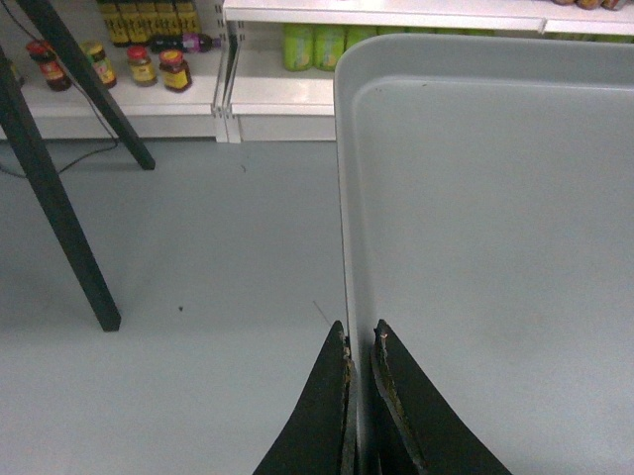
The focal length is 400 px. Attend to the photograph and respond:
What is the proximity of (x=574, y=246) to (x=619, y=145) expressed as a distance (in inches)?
2.52

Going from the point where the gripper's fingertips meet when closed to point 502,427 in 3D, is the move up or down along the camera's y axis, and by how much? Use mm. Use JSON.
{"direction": "down", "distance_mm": 22}

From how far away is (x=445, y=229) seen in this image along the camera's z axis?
129 millimetres

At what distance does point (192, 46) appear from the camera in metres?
1.38

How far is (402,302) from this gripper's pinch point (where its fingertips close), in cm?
2.0

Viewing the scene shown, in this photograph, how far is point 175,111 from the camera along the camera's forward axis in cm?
123.9

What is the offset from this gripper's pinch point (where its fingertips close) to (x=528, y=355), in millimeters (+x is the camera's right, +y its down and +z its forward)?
(46, 7, 5)

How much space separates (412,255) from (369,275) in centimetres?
1.6

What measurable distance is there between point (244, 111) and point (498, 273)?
4.103 feet

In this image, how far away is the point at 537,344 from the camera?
0.350 ft

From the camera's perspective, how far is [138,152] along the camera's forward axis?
1206mm

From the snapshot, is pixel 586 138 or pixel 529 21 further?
pixel 529 21

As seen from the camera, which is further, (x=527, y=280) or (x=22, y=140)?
(x=22, y=140)

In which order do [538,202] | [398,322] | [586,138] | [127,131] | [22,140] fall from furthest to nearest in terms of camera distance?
[127,131], [22,140], [586,138], [538,202], [398,322]

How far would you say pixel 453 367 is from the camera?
10.3 centimetres

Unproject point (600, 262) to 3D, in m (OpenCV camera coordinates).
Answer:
(0.087, 0.006, 0.124)

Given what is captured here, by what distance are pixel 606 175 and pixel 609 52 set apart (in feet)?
0.22

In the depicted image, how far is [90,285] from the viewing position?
87.4cm

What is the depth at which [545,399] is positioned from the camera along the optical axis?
99 mm

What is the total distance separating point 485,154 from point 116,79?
1.44 metres

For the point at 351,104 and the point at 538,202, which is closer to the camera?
the point at 538,202

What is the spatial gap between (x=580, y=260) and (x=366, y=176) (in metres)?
0.07

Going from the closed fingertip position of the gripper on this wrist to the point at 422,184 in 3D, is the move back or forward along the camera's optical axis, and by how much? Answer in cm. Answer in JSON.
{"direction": "forward", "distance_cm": 4.0}

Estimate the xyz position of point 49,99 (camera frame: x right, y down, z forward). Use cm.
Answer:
(-84.3, -44.8, 122.1)

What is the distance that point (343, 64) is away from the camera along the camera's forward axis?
0.15 metres

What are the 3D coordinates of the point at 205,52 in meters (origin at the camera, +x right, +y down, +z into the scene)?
(-0.418, -0.682, 1.409)

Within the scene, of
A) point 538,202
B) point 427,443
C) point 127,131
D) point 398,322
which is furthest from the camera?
point 127,131
